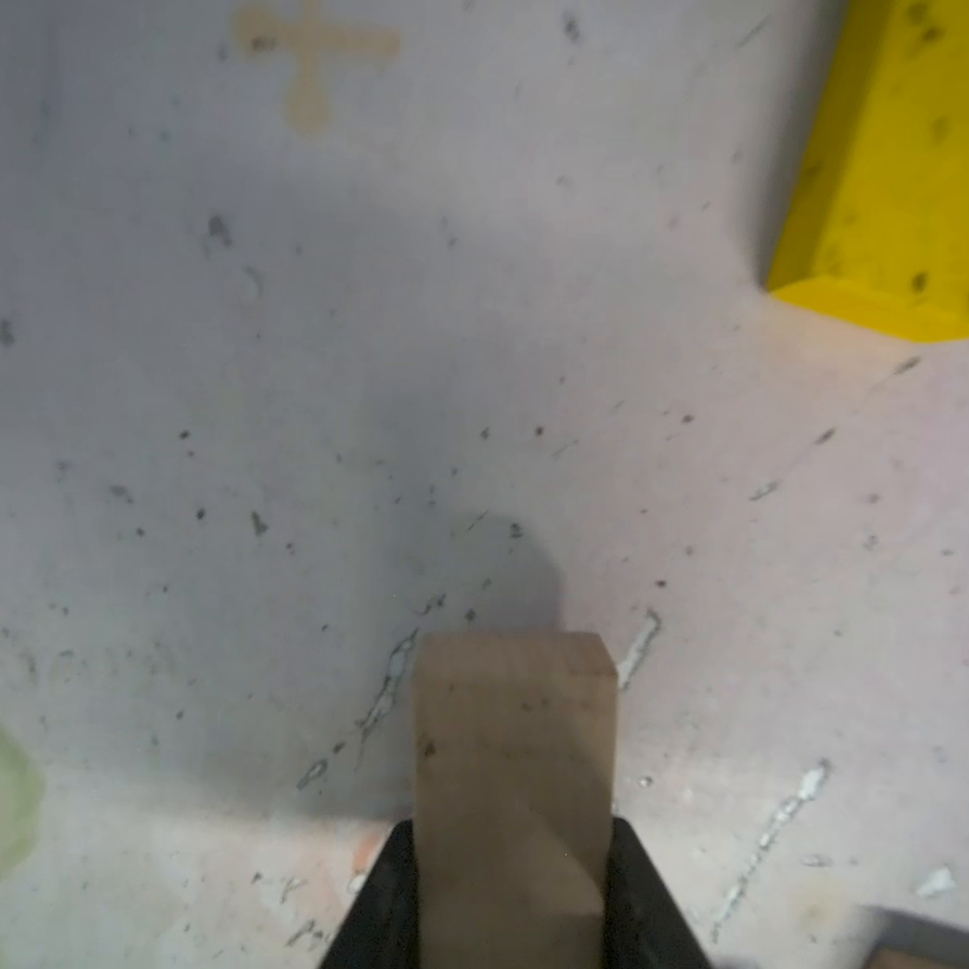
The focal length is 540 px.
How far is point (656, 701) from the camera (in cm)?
9.9
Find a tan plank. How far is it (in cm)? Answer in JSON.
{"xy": [509, 795], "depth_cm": 7.6}
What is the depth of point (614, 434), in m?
0.090
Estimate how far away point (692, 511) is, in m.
0.093
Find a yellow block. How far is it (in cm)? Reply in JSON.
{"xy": [956, 78], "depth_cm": 7.2}
